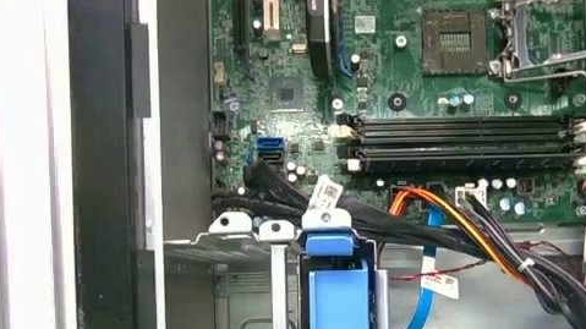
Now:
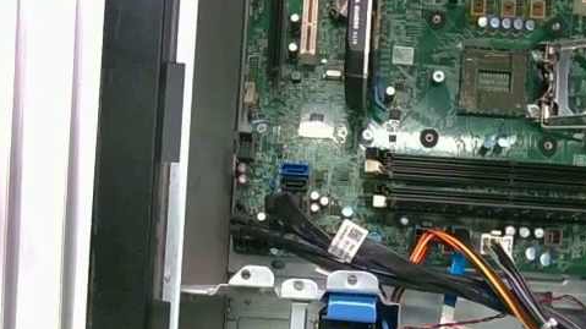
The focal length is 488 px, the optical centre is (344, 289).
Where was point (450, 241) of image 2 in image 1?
[425, 195]
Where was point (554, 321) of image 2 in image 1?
[531, 260]
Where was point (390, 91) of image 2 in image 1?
[355, 59]
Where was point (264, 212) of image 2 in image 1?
[244, 186]
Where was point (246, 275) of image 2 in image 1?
[225, 222]
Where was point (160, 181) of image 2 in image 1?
[134, 137]
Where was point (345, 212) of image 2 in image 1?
[321, 177]
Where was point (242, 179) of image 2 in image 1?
[220, 156]
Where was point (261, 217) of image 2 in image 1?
[241, 191]
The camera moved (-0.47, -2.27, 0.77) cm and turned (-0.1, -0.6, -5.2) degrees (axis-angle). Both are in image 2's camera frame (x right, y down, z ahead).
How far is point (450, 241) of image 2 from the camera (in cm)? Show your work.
In image 1: (425, 195)
Lens distortion: small
Without the rotation = (425, 195) rotated by (0.1, 0.6, 5.2) degrees = (439, 202)
Shift in y = 202 − 241 = -39 px
Pixels from centre = 202 − 289 = -87 px
Depth = (focal length × move down − pixels from centre × move ahead) / shift = (488 × (-2.27) − (-87) × 0.77) / (-39) = (-1107.76 − (-66.99)) / (-39) = -1040.77 / (-39) = 26.7 cm
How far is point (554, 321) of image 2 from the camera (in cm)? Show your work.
In image 1: (531, 260)
Lens distortion: small
Without the rotation = (531, 260) rotated by (0.1, 0.6, 5.2) degrees = (539, 276)
Shift in y = 276 − 321 = -45 px
Pixels from centre = 276 − 289 = -13 px
Depth = (focal length × move down − pixels from centre × move ahead) / shift = (488 × (-2.27) − (-13) × 0.77) / (-45) = (-1107.76 − (-10.01)) / (-45) = -1097.75 / (-45) = 24.4 cm
